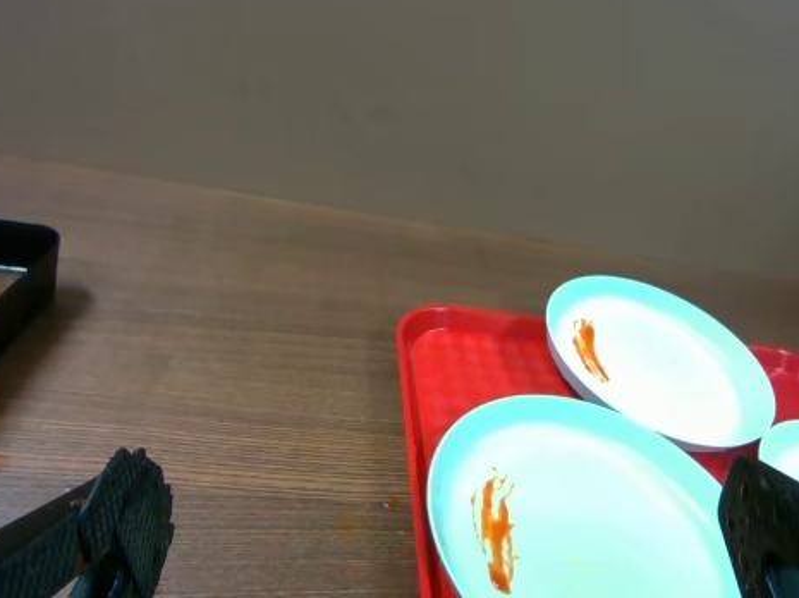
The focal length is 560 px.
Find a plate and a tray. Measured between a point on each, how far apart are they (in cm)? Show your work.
Plate: at (652, 358), depth ≈ 45.8 cm
Tray: at (475, 360), depth ≈ 41.6 cm
Difference across the image ≈ 14.8 cm
Depth difference = 45.8 - 41.6 = 4.2 cm
Total distance = sqrt(difference across the image^2 + depth difference^2) = sqrt(14.8^2 + 4.2^2) = 15.4 cm
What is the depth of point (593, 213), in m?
0.641
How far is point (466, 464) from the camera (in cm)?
31.9
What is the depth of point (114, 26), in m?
0.495
